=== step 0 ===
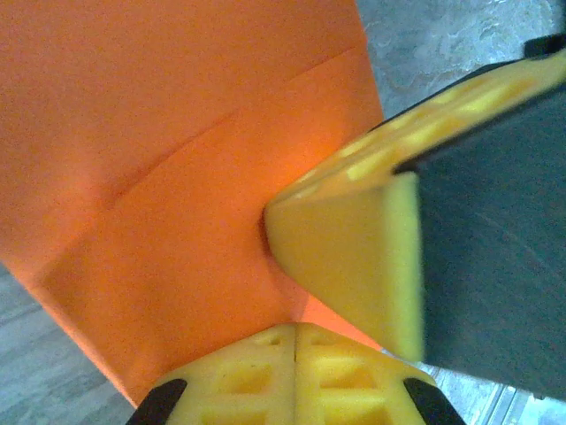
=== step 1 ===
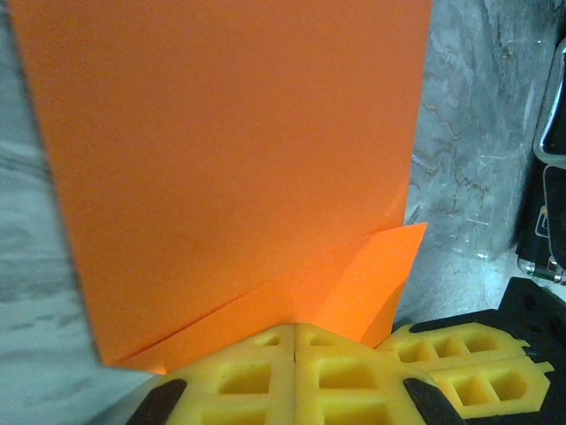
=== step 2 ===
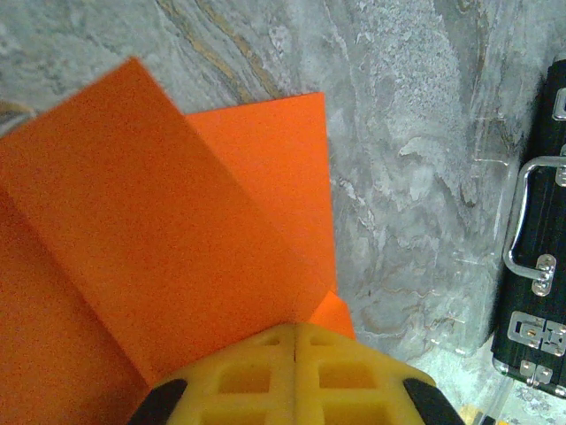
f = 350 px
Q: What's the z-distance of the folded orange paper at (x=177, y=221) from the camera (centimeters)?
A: Approximately 6.4 centimeters
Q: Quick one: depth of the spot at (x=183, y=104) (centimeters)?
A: Approximately 6.2 centimeters
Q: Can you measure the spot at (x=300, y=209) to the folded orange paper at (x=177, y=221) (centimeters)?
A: Approximately 3.6 centimeters
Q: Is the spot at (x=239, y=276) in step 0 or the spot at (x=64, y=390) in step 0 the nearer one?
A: The spot at (x=64, y=390) in step 0
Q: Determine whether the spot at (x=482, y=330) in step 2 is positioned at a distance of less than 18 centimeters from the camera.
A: No
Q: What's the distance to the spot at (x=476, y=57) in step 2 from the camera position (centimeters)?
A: Approximately 17.4 centimeters
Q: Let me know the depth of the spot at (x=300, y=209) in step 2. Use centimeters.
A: Approximately 9.0 centimeters
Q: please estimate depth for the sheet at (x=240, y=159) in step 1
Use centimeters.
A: Approximately 7.0 centimeters
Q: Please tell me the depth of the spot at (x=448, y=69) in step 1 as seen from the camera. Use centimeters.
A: Approximately 13.5 centimeters
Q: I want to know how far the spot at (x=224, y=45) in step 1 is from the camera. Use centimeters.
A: Approximately 6.2 centimeters
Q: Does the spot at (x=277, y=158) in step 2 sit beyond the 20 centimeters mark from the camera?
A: No
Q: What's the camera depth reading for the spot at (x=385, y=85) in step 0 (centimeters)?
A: Approximately 10.7 centimeters
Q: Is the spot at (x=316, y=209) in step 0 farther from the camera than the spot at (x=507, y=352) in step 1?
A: No
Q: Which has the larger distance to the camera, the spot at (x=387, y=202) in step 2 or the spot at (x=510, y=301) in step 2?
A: The spot at (x=510, y=301) in step 2
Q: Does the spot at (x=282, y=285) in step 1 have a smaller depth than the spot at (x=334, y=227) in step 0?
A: No
